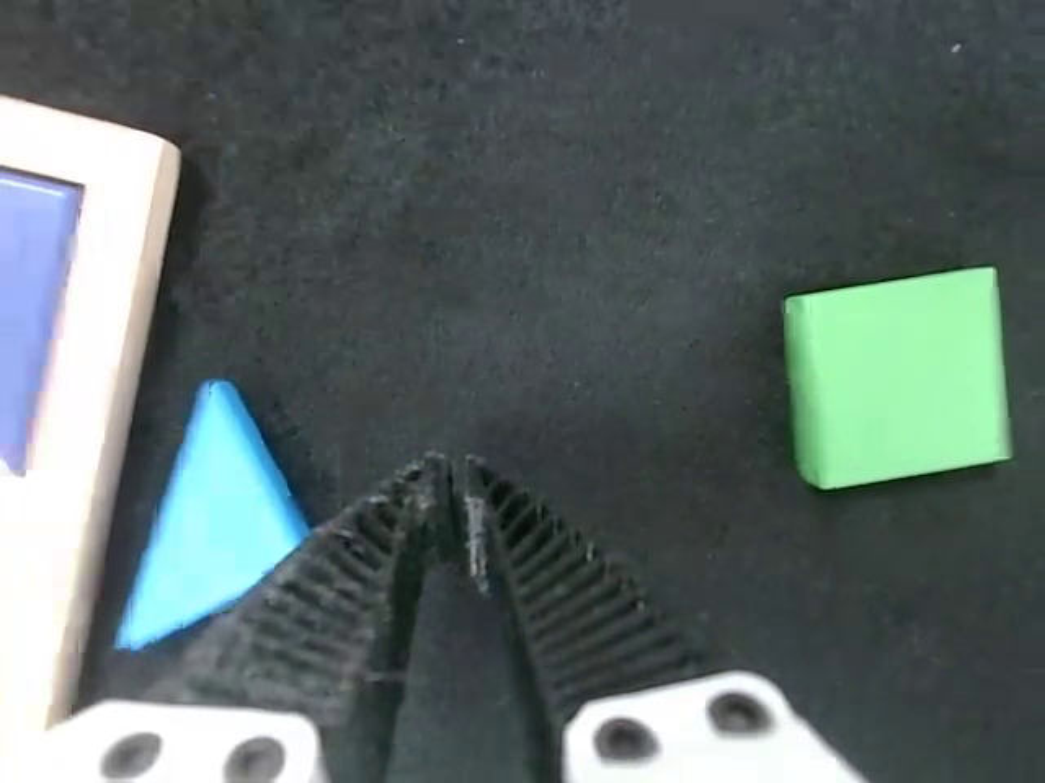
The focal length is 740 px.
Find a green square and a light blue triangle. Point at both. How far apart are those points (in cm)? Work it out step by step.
Green square: pixel (897, 379), depth ≈ 13.1 cm
Light blue triangle: pixel (209, 517), depth ≈ 12.5 cm
Difference in the image plane ≈ 12.1 cm
Depth difference = 13.1 − 12.5 = 0.6 cm
Distance = √(difference in the image plane² + depth difference²) = √(12.1² + 0.6²) = 12.1 cm
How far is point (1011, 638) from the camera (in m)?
0.145
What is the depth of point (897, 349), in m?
0.130
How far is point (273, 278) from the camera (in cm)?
13.0
